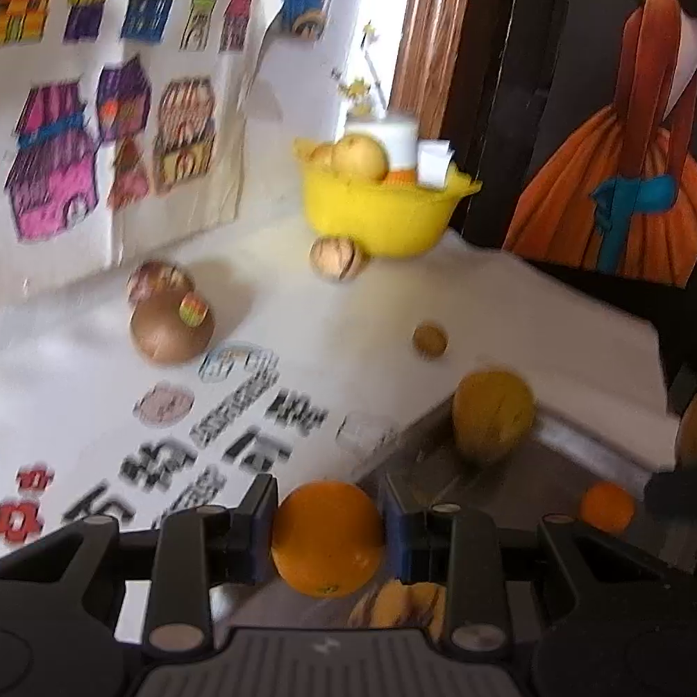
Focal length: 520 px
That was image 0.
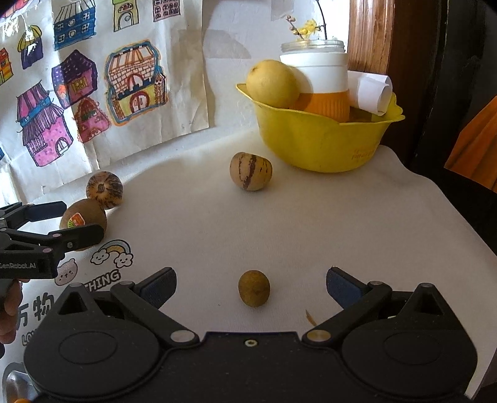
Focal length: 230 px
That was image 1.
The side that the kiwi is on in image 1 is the left.
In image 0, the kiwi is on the left.
